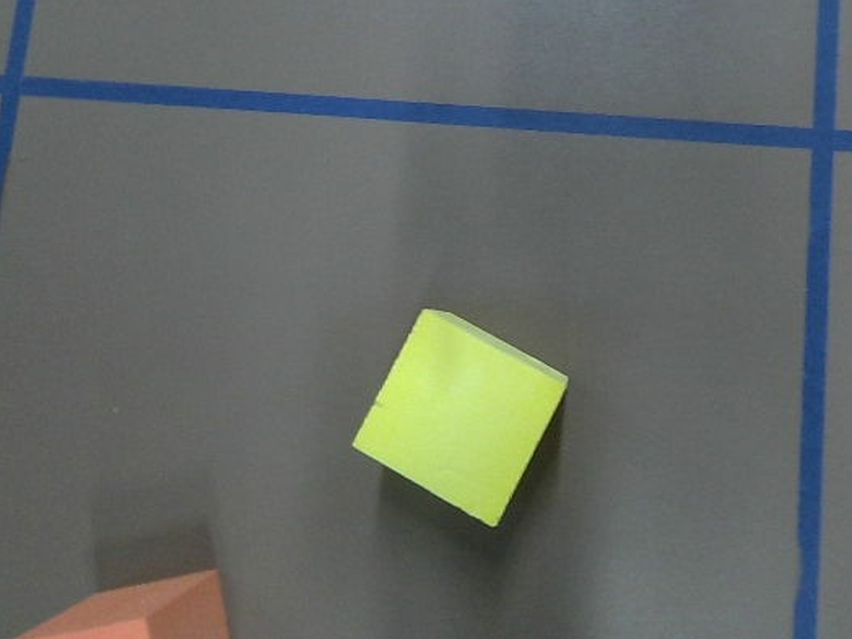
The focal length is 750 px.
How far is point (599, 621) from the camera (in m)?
0.333
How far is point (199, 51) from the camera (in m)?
0.374
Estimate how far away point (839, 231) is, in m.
0.343
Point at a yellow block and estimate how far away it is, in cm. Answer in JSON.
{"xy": [459, 417], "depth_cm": 28.3}
